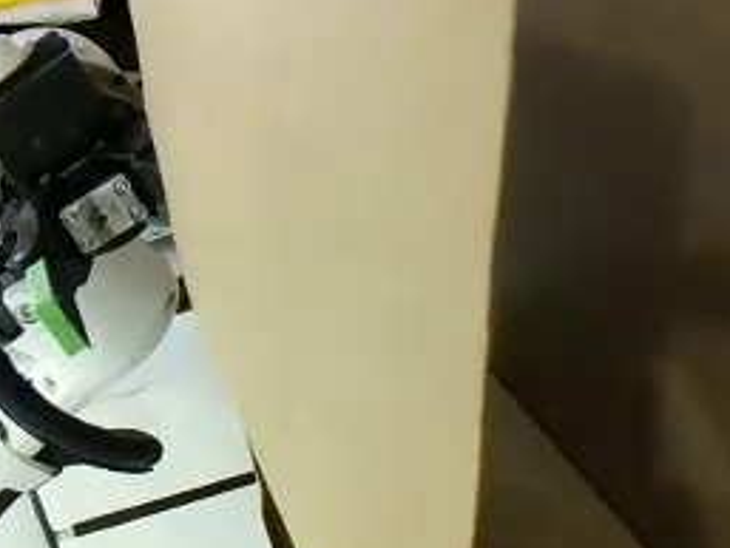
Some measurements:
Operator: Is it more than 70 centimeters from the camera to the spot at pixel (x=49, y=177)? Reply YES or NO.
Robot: NO.
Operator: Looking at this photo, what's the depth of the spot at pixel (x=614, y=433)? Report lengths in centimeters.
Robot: 26.5 centimeters.
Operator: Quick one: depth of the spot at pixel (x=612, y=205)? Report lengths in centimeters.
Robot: 23.0 centimeters.
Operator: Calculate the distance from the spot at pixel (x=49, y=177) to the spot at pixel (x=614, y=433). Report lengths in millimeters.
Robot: 258 millimeters.
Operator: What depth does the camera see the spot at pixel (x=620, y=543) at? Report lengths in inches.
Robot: 10.2 inches.
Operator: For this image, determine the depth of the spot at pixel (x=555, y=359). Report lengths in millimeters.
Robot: 293 millimeters.
